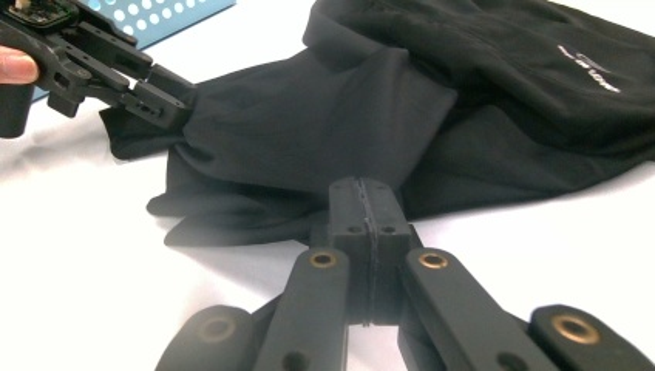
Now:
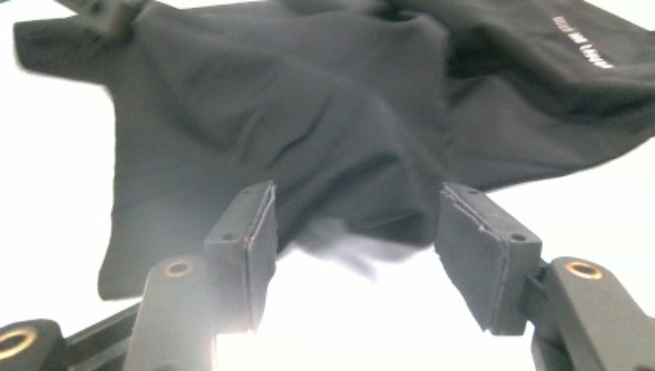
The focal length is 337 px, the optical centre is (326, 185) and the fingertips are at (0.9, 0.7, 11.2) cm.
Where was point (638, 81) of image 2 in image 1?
[639, 106]
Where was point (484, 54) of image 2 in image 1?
[483, 89]
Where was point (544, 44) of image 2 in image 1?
[543, 74]
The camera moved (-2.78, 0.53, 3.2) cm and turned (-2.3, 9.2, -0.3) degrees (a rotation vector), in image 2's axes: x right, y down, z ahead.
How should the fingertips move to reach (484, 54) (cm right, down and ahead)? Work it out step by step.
Same point in image 1: (483, 89)
Lens distortion: small
Corrected for the turn = (483, 89) rotated by (2.3, -9.2, 0.3) degrees = (423, 81)
Shift in x = 423 − 484 = -61 px
Pixels from centre = 423 − 326 = 97 px
Depth = (focal length × move right − pixels from centre × move ahead) ÷ shift = (337 × (-2.78) − 97 × 3.2) ÷ (-61) = (-936.86 − 310.4) ÷ (-61) = -1247.26 ÷ (-61) = 20.4 cm
Right of the camera = (x − centre x) × depth ÷ focal length = (484 − 326) × 20.4 ÷ 337 = 9.6 cm
Down from the camera = (y − centre y) × depth ÷ focal length = (54 − 185) × 20.4 ÷ 337 = -7.9 cm
Offset = (right, down, depth) − fingertips = (9.6, -7.9, 20.4) − (0.9, 0.7, 11.2) = (8.7, -8.6, 9.2) cm
Is that point where the fingertips would close? no
